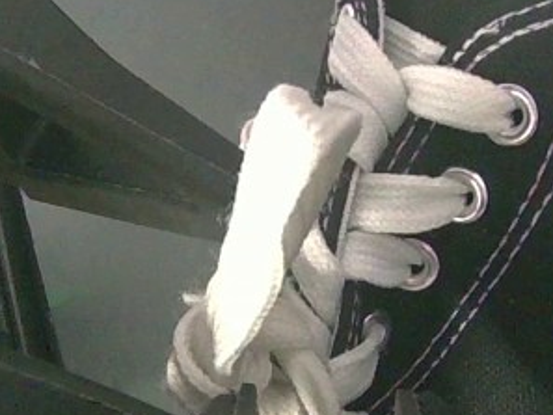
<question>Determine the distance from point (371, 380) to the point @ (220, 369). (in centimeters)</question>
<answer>about 3.6 centimeters</answer>
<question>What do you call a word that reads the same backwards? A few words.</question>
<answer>A palindrome</answer>
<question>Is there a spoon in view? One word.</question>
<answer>No</answer>
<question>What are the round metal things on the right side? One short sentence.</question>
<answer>They are metal lace eyelets.</answer>
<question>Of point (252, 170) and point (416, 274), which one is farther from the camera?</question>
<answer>point (416, 274)</answer>
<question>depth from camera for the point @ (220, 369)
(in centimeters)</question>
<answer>about 9.8 centimeters</answer>
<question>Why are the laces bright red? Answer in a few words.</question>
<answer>They aren't red; they're white.</answer>
